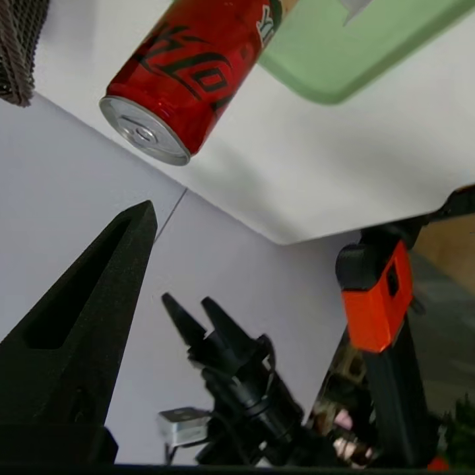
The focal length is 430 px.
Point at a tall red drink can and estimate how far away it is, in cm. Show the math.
Pixel: (172, 88)
Opposite edges: (151, 31), (238, 88)
Apparent size = sqrt((238 - 151)^2 + (88 - 31)^2) = 104 px
Actual size: about 5.2 cm
Distance from the camera = focal length * actual size / apparent size = 430 * 5.2 / 104 = 21.5 cm
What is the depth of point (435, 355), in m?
4.35
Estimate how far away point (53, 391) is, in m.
0.07
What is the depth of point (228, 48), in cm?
22.7
